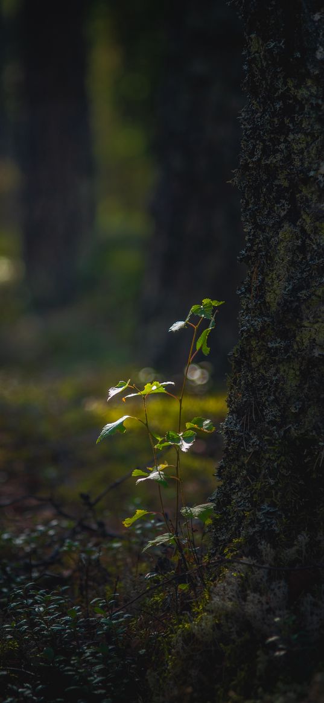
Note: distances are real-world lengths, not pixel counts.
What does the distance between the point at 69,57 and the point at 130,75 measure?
1602 millimetres

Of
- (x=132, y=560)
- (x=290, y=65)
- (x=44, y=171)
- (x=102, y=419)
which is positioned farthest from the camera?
(x=44, y=171)

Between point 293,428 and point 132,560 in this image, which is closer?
point 293,428

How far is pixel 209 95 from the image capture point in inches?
348

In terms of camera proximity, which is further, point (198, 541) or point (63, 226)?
point (63, 226)

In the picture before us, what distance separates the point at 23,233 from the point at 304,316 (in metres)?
13.0

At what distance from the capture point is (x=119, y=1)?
14562 mm

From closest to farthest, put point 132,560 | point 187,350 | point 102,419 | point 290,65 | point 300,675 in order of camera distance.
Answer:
point 300,675
point 290,65
point 132,560
point 102,419
point 187,350

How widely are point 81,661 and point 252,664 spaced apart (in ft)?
2.23

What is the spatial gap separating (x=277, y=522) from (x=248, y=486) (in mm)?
185

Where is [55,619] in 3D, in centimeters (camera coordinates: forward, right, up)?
(254, -45, -114)

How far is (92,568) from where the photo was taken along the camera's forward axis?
11.0 feet

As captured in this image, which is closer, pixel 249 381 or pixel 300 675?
pixel 300 675

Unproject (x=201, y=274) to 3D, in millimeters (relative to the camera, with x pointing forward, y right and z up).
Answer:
(9109, 597, 1166)

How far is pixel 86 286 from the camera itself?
14930 millimetres

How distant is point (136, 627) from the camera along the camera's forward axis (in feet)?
7.96

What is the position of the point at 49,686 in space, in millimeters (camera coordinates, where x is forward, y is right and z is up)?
(2184, -410, -1222)

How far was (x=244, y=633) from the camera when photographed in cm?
206

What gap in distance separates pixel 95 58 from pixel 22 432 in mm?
21659

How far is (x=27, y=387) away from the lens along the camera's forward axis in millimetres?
8734

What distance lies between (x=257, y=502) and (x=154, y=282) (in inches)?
302

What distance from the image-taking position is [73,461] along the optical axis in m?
5.69

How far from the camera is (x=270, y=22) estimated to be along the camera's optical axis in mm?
2270
